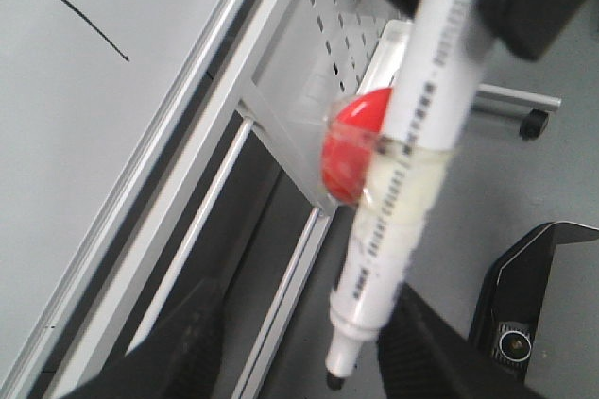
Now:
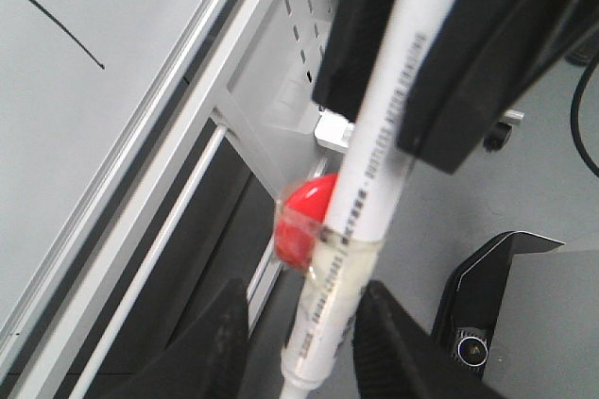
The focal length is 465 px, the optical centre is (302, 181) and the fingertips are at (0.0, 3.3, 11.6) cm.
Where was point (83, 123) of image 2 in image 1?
[110, 117]
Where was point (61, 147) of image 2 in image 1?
[89, 143]
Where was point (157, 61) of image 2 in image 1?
[179, 59]
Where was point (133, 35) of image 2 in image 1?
[156, 28]
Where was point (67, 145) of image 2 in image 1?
[94, 140]
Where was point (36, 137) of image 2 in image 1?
[64, 133]
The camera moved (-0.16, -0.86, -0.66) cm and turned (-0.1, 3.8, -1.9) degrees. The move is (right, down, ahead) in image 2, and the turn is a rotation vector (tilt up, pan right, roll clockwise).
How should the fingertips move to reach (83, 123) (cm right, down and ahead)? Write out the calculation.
Match in image 1: (110, 117)
Lens distortion: small
Without the rotation = (110, 117) rotated by (0.1, -3.8, 1.9) degrees = (75, 107)
Disparity in y = 107 − 123 = -16 px
Pixels from centre = 107 − 181 = -74 px
Depth = (focal length × move down − pixels from centre × move ahead) ÷ disparity = (465 × (-0.86) − (-74) × (-0.66)) ÷ (-16) = (-399.9 − 48.84) ÷ (-16) = -448.74 ÷ (-16) = 28.0 cm
Right of the camera = (x − centre x) × depth ÷ focal length = (83 − 302) × 28.0 ÷ 465 = -13.2 cm
Down from the camera = (y − centre y) × depth ÷ focal length = (123 − 181) × 28.0 ÷ 465 = -3.5 cm
From the fingertips = (right, down, depth) − fingertips = (-13.2, -3.5, 28.0) − (0.0, 3.3, 11.6) = (-13.2, -6.8, 16.4) cm
Between the fingers? no
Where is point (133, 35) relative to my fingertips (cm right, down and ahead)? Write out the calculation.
Match in image 1: (156, 28)
Lens distortion: small
Without the rotation = (156, 28) rotated by (0.1, -3.8, 1.9) degrees = (127, 18)
Disparity in y = 18 − 35 = -17 px
Pixels from centre = 18 − 181 = -163 px
Depth = (focal length × move down − pixels from centre × move ahead) ÷ disparity = (465 × (-0.86) − (-163) × (-0.66)) ÷ (-17) = (-399.9 − 107.58) ÷ (-17) = -507.48 ÷ (-17) = 29.9 cm
Right of the camera = (x − centre x) × depth ÷ focal length = (133 − 302) × 29.9 ÷ 465 = -10.9 cm
Down from the camera = (y − centre y) × depth ÷ focal length = (35 − 181) × 29.9 ÷ 465 = -9.4 cm
From the fingertips = (right, down, depth) − fingertips = (-10.9, -9.4, 29.9) − (0.0, 3.3, 11.6) = (-10.9, -12.7, 18.3) cm
Between the fingers? no
